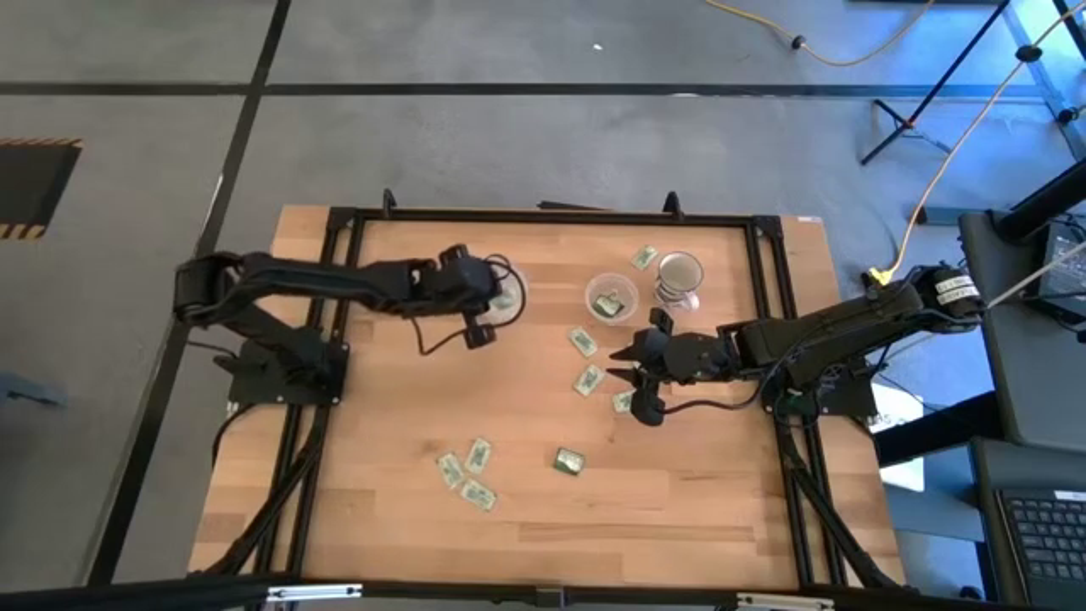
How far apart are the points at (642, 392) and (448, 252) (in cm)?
40.6
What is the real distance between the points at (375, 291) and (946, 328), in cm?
75.8
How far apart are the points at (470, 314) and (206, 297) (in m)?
0.394
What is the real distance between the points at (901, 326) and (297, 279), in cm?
83.4
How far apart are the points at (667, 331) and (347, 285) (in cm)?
49.8
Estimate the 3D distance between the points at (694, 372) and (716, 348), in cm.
4.3
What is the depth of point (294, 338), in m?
0.887
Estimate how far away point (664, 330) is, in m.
0.878
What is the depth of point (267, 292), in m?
0.696
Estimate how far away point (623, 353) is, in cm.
90.4
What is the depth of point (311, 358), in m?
0.900
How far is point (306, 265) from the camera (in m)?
0.723
